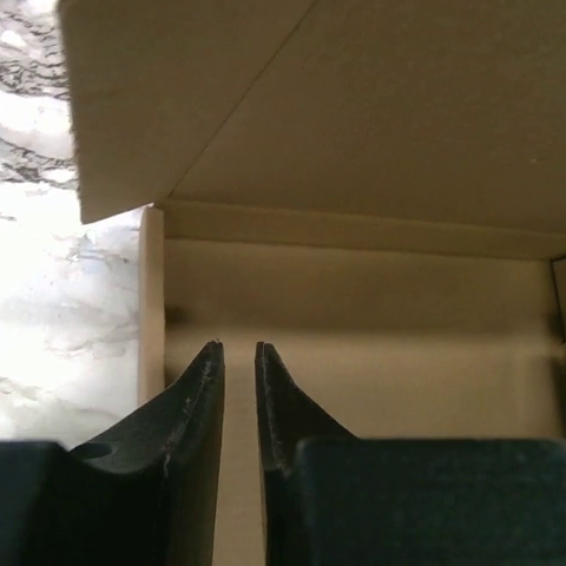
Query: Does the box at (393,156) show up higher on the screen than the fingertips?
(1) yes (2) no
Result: (1)
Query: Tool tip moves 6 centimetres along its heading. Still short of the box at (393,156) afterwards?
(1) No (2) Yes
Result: (1)
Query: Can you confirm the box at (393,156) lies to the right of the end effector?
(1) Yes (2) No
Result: (1)
